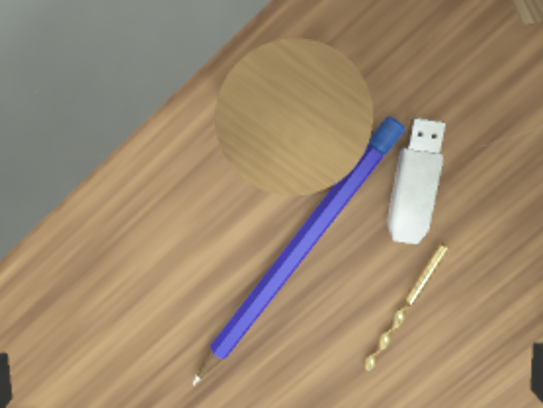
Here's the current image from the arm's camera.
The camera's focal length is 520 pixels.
the USB stick @ <417, 182> from gripper fingertips: 11.4 cm
the cylinder @ <293, 116> offset above or below gripper aim (wrist camera): 4.8 cm up
the pencil @ <301, 244> observed depth: 19.9 cm
the pencil @ <301, 244> lateral offset from jaws: 1.5 cm right
